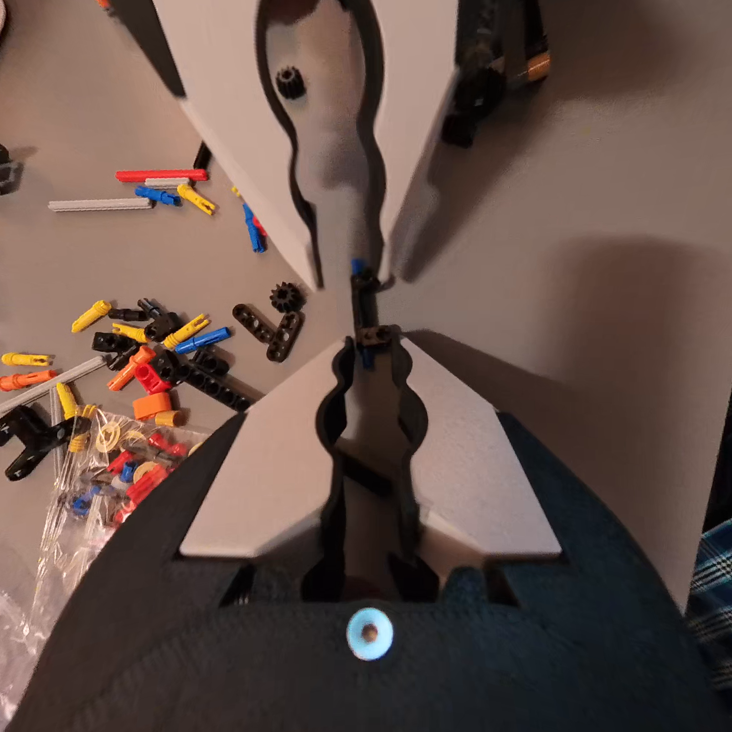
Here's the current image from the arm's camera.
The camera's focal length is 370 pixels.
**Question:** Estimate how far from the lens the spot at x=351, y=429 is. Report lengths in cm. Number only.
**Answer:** 15.0

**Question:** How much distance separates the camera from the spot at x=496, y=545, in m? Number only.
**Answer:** 0.062

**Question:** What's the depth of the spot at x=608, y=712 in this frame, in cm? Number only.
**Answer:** 4.0

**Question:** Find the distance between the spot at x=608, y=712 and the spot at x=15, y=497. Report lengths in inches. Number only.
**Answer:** 8.7

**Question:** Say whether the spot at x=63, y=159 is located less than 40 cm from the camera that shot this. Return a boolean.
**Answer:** True

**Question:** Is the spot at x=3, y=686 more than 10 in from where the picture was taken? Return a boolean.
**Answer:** False

